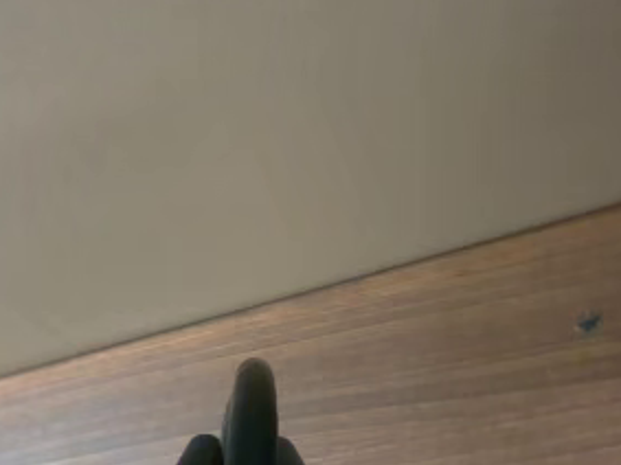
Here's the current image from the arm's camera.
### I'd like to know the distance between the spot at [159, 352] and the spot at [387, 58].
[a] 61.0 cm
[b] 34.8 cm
[b]

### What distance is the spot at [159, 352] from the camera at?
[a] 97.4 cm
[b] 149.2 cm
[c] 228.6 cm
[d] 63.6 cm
[d]

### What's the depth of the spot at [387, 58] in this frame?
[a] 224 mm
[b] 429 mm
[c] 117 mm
[b]

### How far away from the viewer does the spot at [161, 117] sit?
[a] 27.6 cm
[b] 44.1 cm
[b]

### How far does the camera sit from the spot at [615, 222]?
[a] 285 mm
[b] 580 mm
[b]

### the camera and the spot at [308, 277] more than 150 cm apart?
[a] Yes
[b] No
[b]

